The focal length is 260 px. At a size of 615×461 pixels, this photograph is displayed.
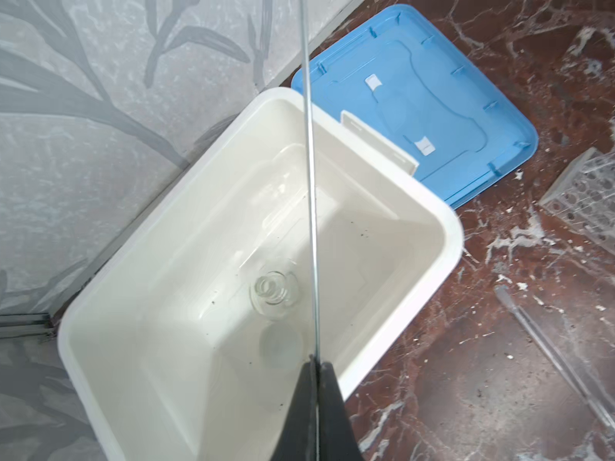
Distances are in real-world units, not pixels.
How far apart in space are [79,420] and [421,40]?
0.844 m

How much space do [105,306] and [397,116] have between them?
446 millimetres

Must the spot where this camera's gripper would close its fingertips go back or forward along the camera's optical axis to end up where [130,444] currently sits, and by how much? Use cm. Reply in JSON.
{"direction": "forward", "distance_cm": 13.1}

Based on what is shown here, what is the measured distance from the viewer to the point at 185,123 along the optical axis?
46.0 cm

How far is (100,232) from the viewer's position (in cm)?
48.9

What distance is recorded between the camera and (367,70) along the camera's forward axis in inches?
17.24

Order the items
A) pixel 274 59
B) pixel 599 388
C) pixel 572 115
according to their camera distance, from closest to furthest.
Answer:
1. pixel 599 388
2. pixel 572 115
3. pixel 274 59

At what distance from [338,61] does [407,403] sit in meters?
0.509

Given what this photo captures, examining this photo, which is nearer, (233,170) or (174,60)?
(233,170)

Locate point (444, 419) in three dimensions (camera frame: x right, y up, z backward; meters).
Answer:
(0.168, -0.215, -0.307)

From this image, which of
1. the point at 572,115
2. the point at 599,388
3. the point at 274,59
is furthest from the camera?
the point at 274,59

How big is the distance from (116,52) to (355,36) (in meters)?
0.363

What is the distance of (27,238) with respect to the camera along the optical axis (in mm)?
415

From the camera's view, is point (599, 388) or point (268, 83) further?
point (268, 83)

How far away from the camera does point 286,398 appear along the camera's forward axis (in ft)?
1.170

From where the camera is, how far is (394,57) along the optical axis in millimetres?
430

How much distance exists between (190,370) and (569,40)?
27.23 inches

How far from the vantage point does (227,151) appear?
26.9 cm

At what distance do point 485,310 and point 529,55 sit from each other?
371mm

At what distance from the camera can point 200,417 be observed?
28.5 centimetres

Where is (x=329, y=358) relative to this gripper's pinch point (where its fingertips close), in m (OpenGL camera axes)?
(0.027, -0.113, -0.259)

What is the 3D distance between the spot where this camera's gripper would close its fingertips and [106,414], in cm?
24.3

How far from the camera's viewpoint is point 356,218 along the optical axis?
1.269 ft

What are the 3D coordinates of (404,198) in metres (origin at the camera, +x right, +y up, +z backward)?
(0.086, 0.026, -0.224)

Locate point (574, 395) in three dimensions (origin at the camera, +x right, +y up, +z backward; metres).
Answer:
(0.306, -0.176, -0.280)

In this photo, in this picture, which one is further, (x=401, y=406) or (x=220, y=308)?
(x=220, y=308)

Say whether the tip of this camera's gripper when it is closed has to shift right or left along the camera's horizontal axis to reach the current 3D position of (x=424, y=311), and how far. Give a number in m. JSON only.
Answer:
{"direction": "right", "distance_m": 0.153}
